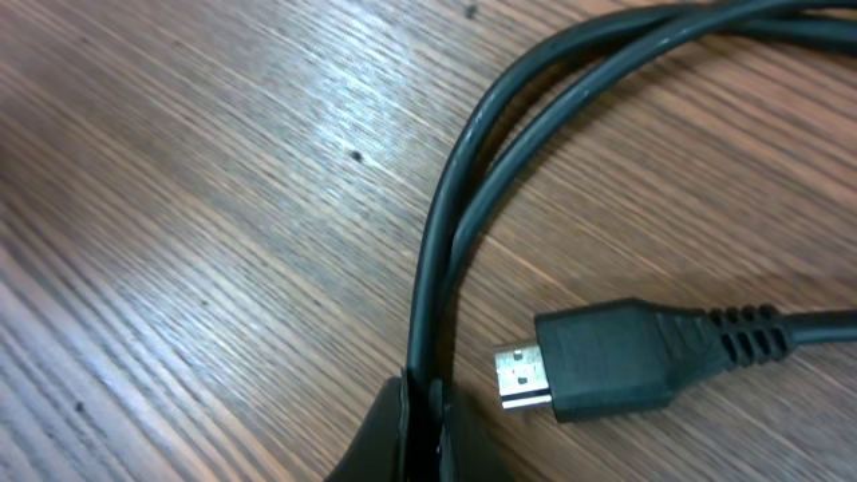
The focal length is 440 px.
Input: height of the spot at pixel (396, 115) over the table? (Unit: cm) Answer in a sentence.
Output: It's 0.0 centimeters up.
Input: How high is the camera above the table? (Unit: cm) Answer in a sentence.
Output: The camera is at 10.2 centimeters.
